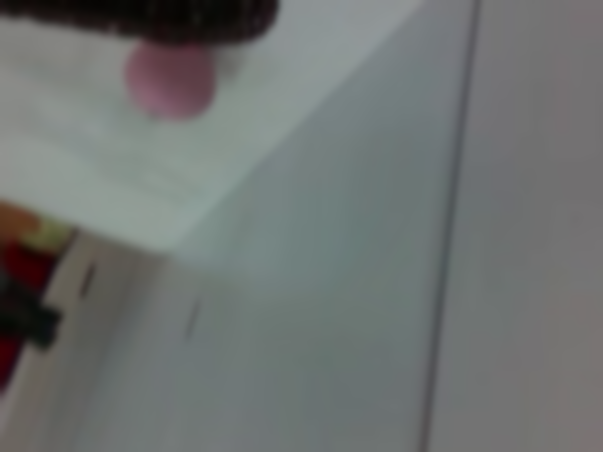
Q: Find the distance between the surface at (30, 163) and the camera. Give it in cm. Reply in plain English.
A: Along the camera's viewing axis, the surface at (30, 163) is 78 cm out.
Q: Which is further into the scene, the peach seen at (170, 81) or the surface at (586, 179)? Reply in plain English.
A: Between the peach seen at (170, 81) and the surface at (586, 179), the object deeper in the scene is the peach seen at (170, 81).
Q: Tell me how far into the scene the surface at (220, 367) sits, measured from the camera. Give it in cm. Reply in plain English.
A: The distance from the camera to the surface at (220, 367) is 57 cm.
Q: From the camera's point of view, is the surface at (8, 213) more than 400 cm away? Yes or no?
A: No
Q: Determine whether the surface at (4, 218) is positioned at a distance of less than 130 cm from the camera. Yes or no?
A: No
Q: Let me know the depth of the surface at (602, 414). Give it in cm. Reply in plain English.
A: Relative to the camera, the surface at (602, 414) sits at a depth of 21 cm.
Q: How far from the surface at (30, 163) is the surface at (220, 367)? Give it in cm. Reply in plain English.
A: The direct distance between the surface at (220, 367) and the surface at (30, 163) works out to 34 cm.
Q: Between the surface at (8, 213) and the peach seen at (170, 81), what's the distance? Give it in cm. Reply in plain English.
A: The straight-line distance between the surface at (8, 213) and the peach seen at (170, 81) is 189 cm.
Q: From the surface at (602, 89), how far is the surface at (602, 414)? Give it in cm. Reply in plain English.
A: The surface at (602, 414) lies at a distance from the surface at (602, 89) of about 13 cm.
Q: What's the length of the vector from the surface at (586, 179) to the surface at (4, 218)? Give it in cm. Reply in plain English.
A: The vector from the surface at (586, 179) to the surface at (4, 218) has a length of 225 cm.
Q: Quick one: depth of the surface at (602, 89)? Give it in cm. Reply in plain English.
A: The camera is separated from the surface at (602, 89) by 28 cm.
